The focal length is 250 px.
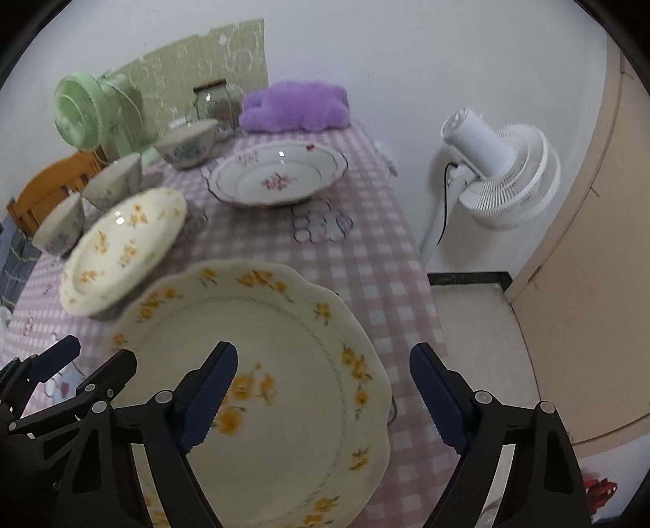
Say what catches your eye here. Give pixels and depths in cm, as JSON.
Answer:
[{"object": "scalloped cream plate", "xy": [284, 333], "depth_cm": 17.3}, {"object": "white fan", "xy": [496, 171], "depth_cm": 39.6}, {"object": "larger yellow-flowered plate", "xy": [291, 365], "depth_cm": 16.2}]

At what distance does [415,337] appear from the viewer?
0.18 metres

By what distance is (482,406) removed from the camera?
6.3 centimetres

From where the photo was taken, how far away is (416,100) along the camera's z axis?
1.529ft

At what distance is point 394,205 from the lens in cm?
28.4

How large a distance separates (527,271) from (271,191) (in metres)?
1.15

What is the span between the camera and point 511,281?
1.01m

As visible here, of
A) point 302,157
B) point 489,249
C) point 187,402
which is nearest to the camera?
point 187,402

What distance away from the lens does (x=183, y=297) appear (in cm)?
17.9

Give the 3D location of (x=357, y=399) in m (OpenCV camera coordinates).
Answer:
(0.020, 0.071, 0.133)

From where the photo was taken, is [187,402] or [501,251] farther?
[501,251]

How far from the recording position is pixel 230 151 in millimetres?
408

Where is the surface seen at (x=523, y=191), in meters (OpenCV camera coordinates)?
(0.370, -0.161, 0.333)

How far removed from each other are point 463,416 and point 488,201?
1.664 feet

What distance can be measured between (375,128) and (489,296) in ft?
3.25

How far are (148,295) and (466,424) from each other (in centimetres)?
21.9

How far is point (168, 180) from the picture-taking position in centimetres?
36.0

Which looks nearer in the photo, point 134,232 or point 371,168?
point 134,232
